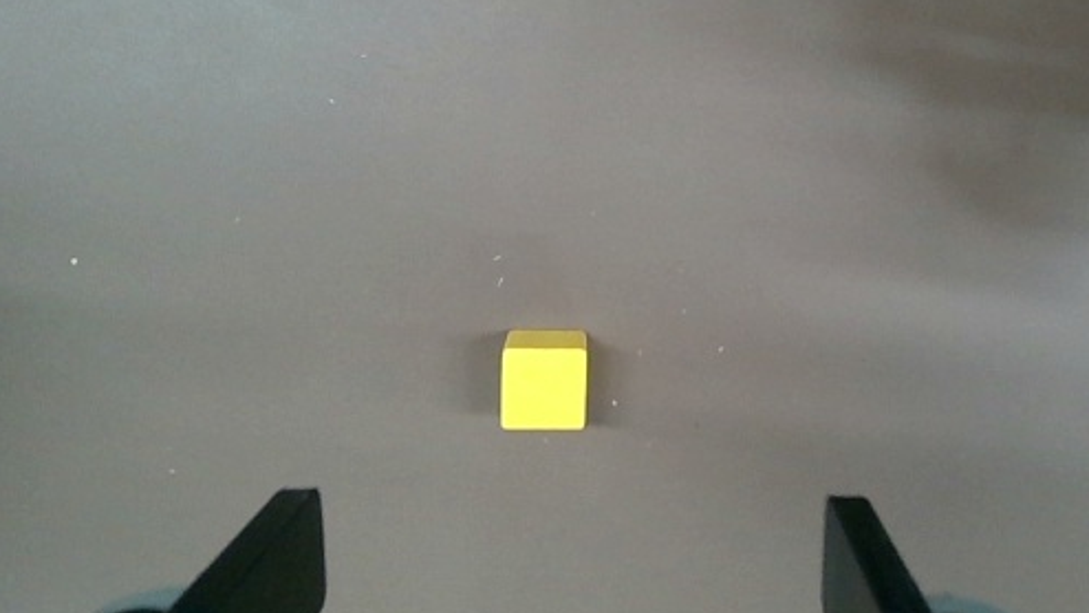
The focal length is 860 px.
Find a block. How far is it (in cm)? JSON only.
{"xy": [541, 362], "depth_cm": 49.8}
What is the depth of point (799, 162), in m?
0.545
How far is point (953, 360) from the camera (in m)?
0.561
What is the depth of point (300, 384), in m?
0.545
